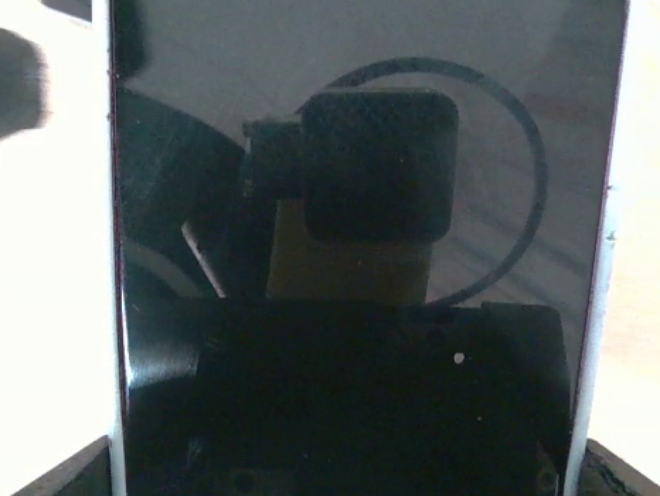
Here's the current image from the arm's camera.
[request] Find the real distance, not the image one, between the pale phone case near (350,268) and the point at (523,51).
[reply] Approximately 1.5 inches.
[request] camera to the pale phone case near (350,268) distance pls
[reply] Depth: 3.2 inches.
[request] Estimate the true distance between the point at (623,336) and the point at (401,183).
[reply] 4.2 inches
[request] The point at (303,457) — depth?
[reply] Approximately 3.3 inches.
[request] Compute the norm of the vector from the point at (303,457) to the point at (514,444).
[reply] Around 1.3 inches, point to point.
